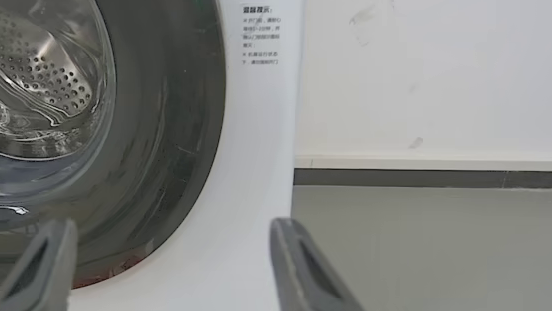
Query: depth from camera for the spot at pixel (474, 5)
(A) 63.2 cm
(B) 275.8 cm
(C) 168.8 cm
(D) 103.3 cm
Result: D
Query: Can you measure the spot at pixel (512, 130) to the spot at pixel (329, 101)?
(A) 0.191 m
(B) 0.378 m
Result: B
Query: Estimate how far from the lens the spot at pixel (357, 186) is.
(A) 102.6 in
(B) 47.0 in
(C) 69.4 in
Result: B
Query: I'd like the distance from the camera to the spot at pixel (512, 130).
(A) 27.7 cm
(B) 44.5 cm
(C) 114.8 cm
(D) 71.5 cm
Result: C
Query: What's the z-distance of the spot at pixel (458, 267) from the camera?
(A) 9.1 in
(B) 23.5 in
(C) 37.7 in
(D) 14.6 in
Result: C
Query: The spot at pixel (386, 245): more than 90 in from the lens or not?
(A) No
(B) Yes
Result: A
